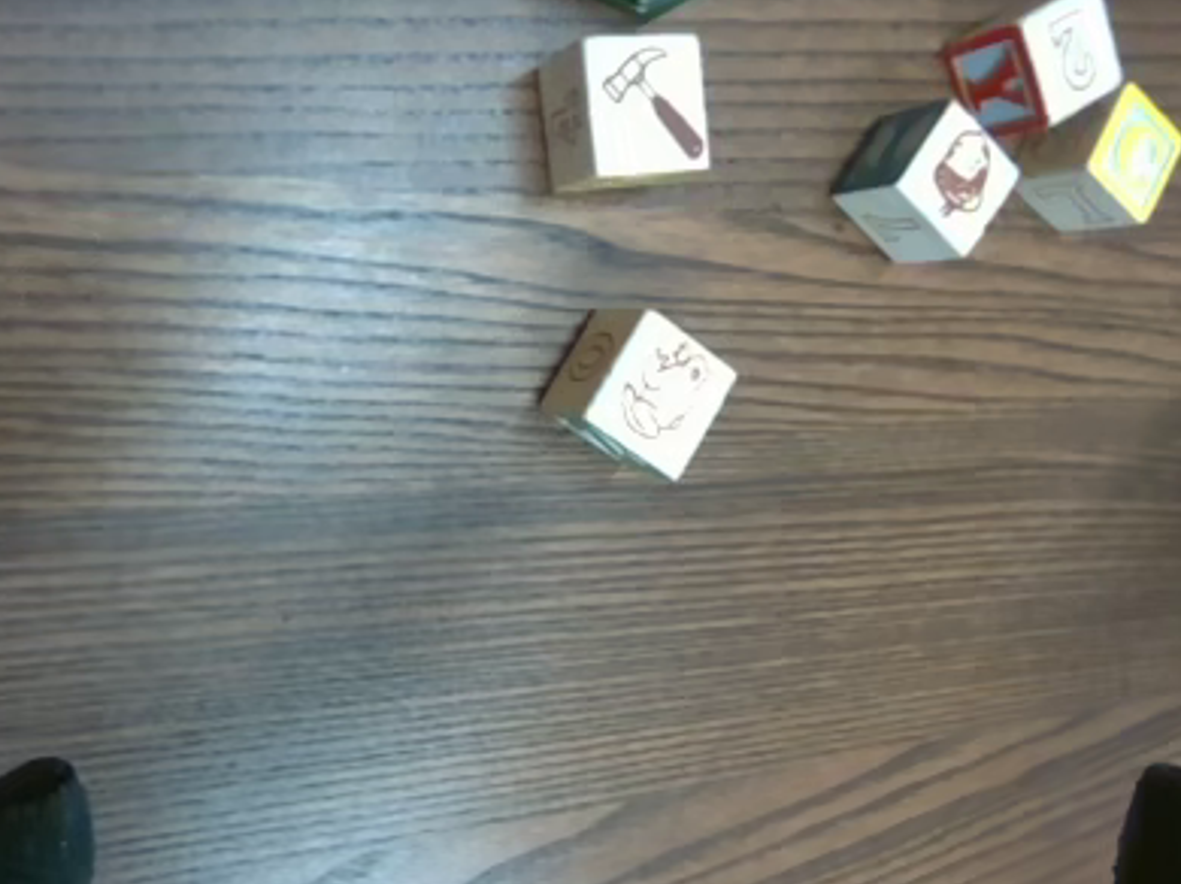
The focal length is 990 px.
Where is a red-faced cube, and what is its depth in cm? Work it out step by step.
Location: (1034, 68)
Opposite edges: (1018, 18), (1061, 118)
Size in the image = sqrt((1061 - 1018)^2 + (118 - 18)^2) = 109 px
True size ≈ 2.9 cm
Distance = focal length * true size / size in the image = 990 * 2.9 / 109 = 26.3 cm
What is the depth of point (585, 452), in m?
0.26
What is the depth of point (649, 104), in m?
0.22
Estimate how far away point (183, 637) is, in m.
0.22
